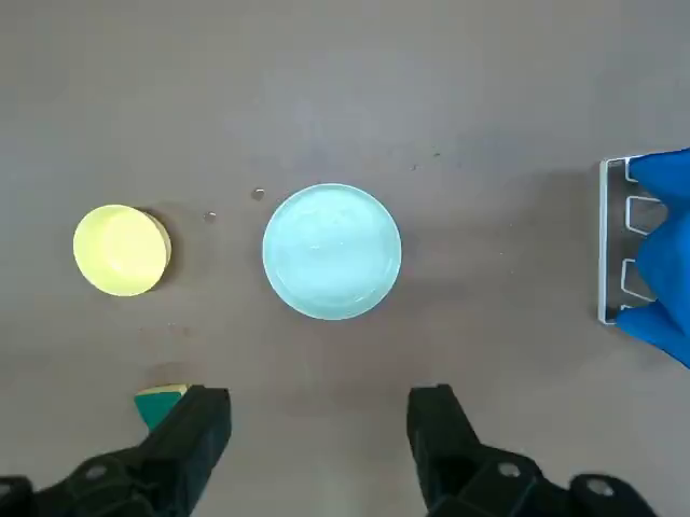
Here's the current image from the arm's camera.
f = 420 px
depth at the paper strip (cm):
can't see any paper strip
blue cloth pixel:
(x=665, y=253)
